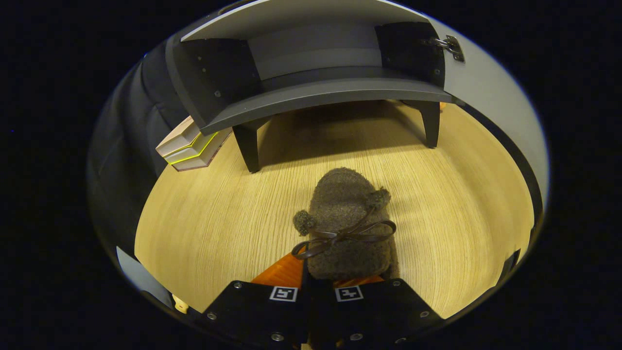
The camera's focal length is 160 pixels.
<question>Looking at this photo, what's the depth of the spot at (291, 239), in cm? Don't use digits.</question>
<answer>seventeen centimetres</answer>
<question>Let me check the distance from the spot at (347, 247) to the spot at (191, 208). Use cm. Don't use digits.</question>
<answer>thirty-one centimetres</answer>
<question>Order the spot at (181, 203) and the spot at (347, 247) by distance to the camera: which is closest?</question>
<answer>the spot at (347, 247)</answer>
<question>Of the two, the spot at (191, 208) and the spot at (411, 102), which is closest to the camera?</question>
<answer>the spot at (411, 102)</answer>
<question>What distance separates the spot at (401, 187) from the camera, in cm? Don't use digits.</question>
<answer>eighteen centimetres</answer>
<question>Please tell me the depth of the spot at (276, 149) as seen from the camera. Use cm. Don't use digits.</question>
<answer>twenty-eight centimetres</answer>
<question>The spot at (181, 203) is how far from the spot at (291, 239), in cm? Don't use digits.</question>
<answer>twenty-nine centimetres</answer>
